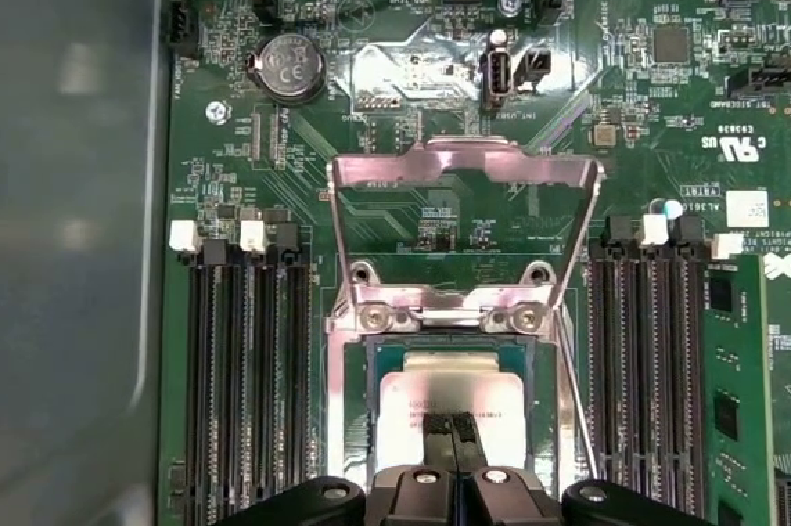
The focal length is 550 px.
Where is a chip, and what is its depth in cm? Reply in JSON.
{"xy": [671, 39], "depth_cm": 17.7}
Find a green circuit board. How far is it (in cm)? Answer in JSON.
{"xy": [633, 94], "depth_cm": 17.6}
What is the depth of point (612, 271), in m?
0.168
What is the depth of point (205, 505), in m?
0.167
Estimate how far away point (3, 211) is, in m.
0.110
